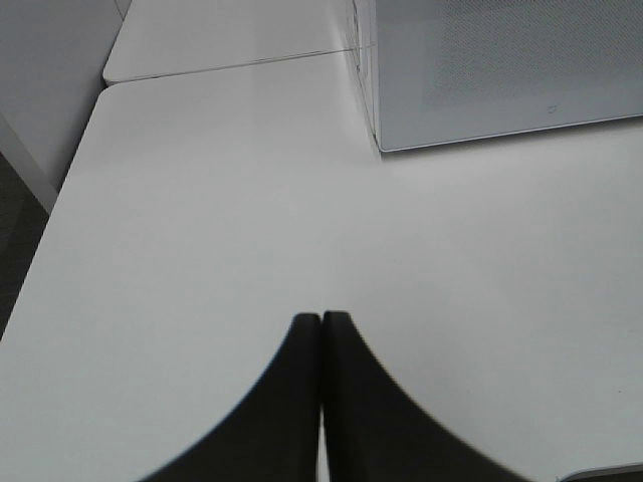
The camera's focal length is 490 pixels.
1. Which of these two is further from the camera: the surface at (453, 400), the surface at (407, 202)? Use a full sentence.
Of the surface at (453, 400) and the surface at (407, 202), the one farther from the camera is the surface at (407, 202).
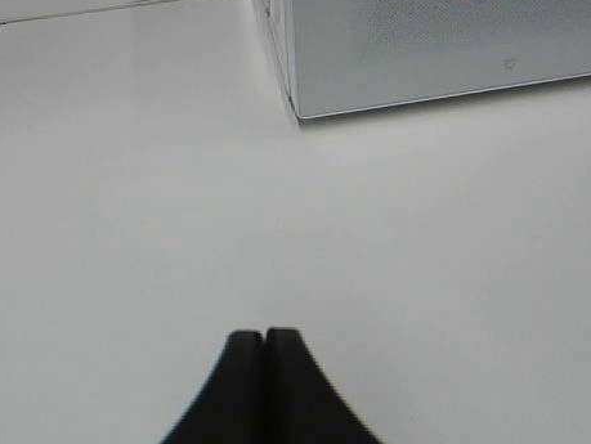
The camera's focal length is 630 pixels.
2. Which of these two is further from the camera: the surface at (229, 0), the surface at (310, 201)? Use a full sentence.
Of the surface at (229, 0) and the surface at (310, 201), the one farther from the camera is the surface at (229, 0).
